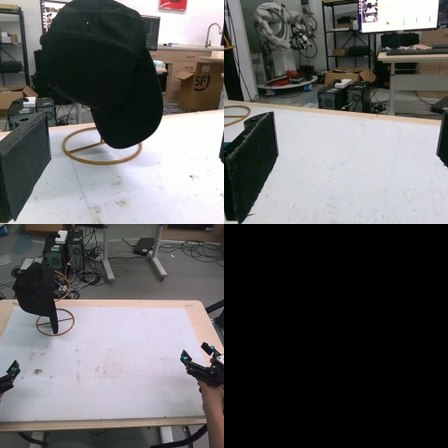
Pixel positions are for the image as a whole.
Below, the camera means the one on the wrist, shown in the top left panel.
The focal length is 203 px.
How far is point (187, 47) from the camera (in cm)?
318.7
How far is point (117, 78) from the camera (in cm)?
29.2
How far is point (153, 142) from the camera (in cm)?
43.4
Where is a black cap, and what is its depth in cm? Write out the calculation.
Location: (103, 70)
Endpoints: (50, 86), (152, 61)
Size in pixels = √((152 − 50)² + (86 − 61)²) = 105 px
Physical size ≈ 15.8 cm
Depth = focal length × physical size / size in pixels = 203 × 15.8 / 105 = 30.5 cm
